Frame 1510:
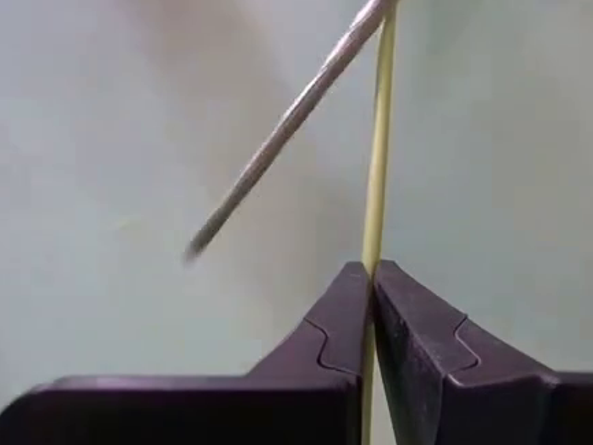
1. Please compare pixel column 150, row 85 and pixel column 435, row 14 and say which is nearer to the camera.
Pixel column 435, row 14
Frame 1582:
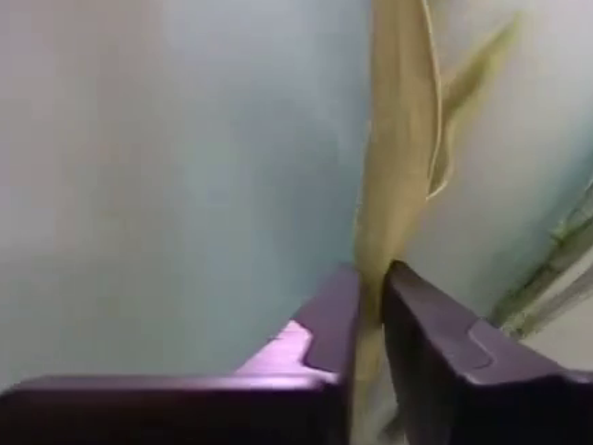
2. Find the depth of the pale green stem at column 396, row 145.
Approx. 0.10m
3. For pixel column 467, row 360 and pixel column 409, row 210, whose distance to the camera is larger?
Pixel column 409, row 210
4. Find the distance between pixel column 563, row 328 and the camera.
Approx. 0.12m
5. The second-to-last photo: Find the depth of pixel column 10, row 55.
Approx. 0.28m
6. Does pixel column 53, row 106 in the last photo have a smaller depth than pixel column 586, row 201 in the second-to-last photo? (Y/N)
Y
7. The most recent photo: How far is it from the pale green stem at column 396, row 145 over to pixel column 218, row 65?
Approx. 0.05m
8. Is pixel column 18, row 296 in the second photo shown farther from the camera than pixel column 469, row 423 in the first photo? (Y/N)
Y
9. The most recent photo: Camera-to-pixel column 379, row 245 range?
Approx. 0.11m
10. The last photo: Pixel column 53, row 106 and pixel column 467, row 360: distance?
Approx. 0.11m
